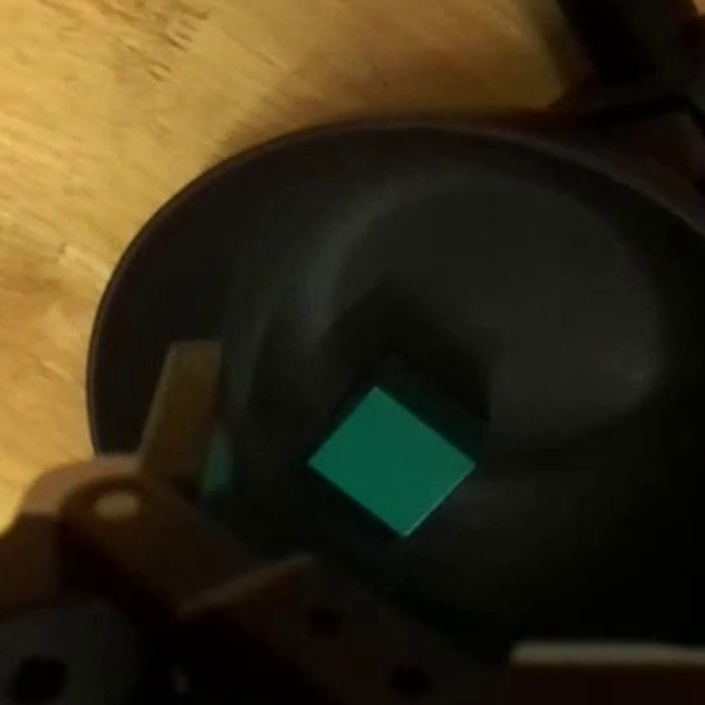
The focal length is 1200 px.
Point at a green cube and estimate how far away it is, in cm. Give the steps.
Pixel: (387, 461)
Edges: (341, 422), (439, 503)
Apparent size = sqrt((439 - 341)**2 + (503 - 422)**2) = 127 px
Real size ~ 3.2 cm
Depth = focal length * real size / apparent size = 1200 * 3.2 / 127 = 30.2 cm
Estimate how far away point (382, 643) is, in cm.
8.9
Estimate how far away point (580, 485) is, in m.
0.307
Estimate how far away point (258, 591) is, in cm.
9.5
